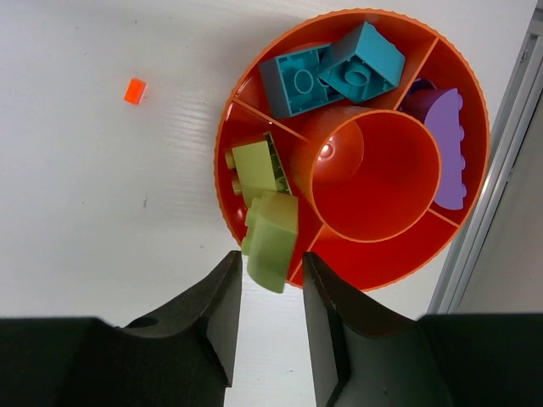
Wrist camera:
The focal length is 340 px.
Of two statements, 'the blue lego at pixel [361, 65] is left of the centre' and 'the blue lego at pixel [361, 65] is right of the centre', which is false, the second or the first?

the first

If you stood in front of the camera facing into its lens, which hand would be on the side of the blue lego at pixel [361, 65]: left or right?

left

